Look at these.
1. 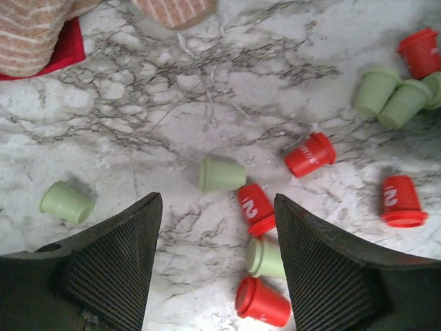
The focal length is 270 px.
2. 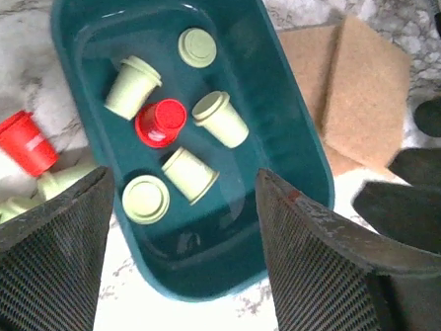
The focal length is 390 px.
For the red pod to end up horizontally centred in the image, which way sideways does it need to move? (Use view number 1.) Left
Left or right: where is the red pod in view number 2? Left
